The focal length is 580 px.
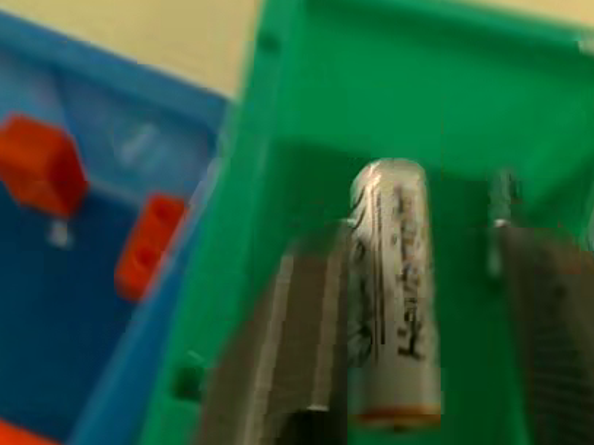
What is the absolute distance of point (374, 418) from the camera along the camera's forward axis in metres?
0.090

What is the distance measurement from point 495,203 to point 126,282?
0.129 meters

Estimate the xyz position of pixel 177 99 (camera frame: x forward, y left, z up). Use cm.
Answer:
(16.4, 3.4, 3.5)

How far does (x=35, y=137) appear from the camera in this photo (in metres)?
0.180

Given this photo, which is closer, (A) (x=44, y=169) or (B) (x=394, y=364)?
(B) (x=394, y=364)

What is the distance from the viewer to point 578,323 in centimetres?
6.5

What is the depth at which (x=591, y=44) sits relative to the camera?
161 millimetres

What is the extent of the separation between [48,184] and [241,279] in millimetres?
91

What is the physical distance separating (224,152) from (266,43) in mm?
36

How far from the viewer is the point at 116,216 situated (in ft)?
0.677

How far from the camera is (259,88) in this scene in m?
0.146

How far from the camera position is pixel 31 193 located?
0.192 m

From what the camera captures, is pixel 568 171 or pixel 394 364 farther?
pixel 568 171

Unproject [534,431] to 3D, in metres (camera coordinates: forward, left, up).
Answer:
(0.074, -0.031, -0.027)

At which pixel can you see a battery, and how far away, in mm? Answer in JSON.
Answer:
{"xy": [393, 292], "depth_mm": 101}

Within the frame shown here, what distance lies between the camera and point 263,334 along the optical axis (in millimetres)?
67

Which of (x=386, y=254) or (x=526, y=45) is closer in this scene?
(x=386, y=254)
